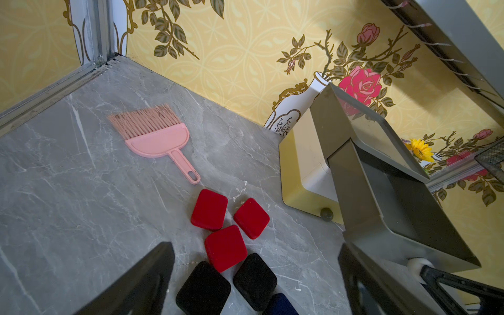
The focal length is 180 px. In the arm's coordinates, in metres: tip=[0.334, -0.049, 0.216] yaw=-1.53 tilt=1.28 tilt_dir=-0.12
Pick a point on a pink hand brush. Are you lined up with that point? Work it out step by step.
Pink hand brush: at (153, 130)
Going straight down, the gripper lands at: (182, 298)
Offset right in the picture ≈ -0.123 m
Offset up in the picture ≈ 0.248 m
Picture right, in the arm's axes = (cos(yaw), sin(yaw)) = (cos(-1.53), sin(-1.53)) = (0.041, -0.999)
Picture up, in the arm's axes = (-sin(yaw), cos(yaw)) = (0.999, 0.041)
Move = offset right × picture right + offset up × picture up = -0.123 × (0.041, -0.999) + 0.248 × (0.999, 0.041) = (0.243, 0.133) m
New position = tip + move = (0.334, -0.049) + (0.243, 0.133) = (0.577, 0.084) m
Length of the move = √(0.243² + 0.133²) = 0.277 m
Lined up (within 0.02 m)? 0.277 ≥ 0.02, so no
